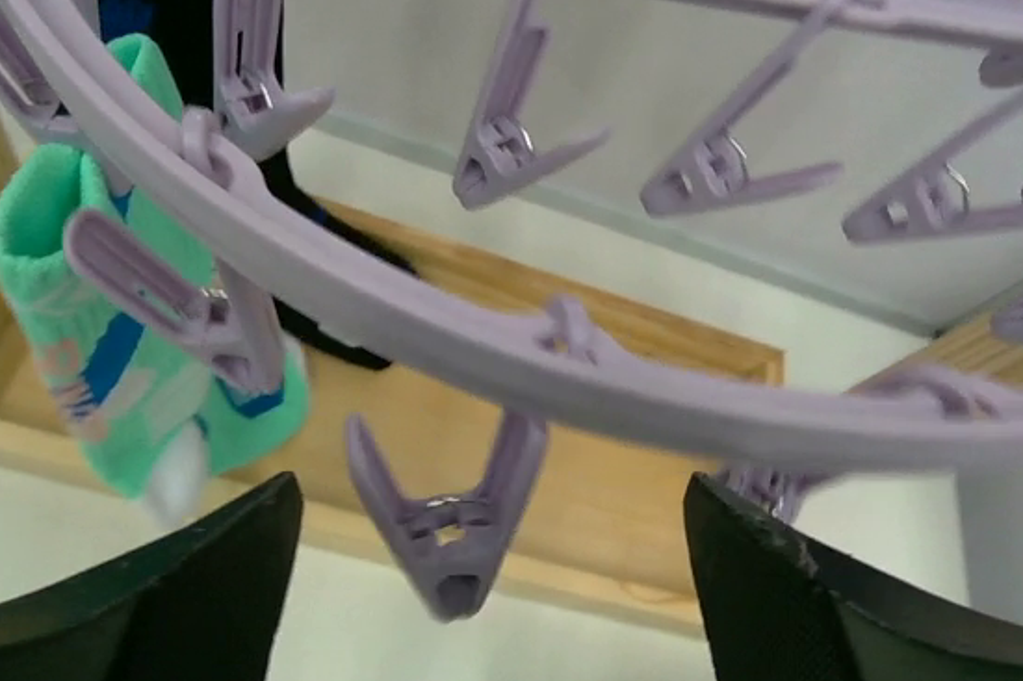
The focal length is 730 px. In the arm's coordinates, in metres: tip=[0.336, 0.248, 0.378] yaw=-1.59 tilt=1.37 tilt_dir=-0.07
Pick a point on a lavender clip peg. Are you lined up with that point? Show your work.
Lavender clip peg: pixel (704, 177)
Where the gripper would land, going straight down: (490, 486)
Error right in the image ≈ 0.060 m
Error up in the image ≈ 0.097 m
Image right, in the arm's axes = (cos(yaw), sin(yaw)) = (cos(-1.59), sin(-1.59)) = (-0.019, -1.000)
Image up, in the arm's axes = (-sin(yaw), cos(yaw)) = (1.000, -0.019)
Move = error right × image right + error up × image up = 0.060 × (-0.019, -1.000) + 0.097 × (1.000, -0.019) = (0.096, -0.062) m
Goal = tip + move = (0.336, 0.248) + (0.096, -0.062) = (0.432, 0.186) m
Length of the move = √(0.096² + (-0.062)²) = 0.114 m
Lined up (within 0.02 m)? 0.114 ≥ 0.02, so no
